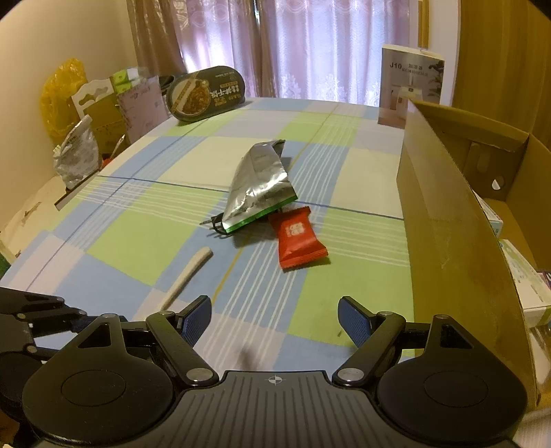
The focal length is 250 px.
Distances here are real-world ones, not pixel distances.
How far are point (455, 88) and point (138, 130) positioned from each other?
4.405 ft

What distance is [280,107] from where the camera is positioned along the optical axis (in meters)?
0.609

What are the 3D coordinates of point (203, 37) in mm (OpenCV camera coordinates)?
(-444, -1266, 1223)

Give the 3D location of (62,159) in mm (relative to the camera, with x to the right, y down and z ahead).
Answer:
(-968, -360, 849)

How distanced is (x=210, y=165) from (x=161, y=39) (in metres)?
1.702

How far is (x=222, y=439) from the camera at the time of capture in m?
0.037

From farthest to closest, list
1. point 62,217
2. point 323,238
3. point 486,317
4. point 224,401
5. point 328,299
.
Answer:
point 62,217
point 323,238
point 328,299
point 486,317
point 224,401

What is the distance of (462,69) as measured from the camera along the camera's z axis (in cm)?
41.3

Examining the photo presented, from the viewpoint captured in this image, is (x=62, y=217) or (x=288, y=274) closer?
(x=288, y=274)

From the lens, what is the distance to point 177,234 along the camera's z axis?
30.3 centimetres

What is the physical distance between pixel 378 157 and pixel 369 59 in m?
1.131

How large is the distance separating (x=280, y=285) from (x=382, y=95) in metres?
0.464

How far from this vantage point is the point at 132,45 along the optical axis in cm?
133.6

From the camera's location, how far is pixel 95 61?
1.179 meters

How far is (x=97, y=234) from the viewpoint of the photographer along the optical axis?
0.320 m

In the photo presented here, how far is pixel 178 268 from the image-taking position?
0.265m

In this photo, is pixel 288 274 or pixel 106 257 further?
pixel 106 257

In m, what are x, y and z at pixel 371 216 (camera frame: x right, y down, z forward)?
(0.119, -0.026, 0.299)

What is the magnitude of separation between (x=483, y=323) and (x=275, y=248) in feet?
0.705

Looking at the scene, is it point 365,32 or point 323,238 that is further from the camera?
point 365,32

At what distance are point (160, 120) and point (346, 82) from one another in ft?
3.577

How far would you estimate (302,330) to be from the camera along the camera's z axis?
0.206 meters

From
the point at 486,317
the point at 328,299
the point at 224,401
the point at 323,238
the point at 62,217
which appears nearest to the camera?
the point at 224,401
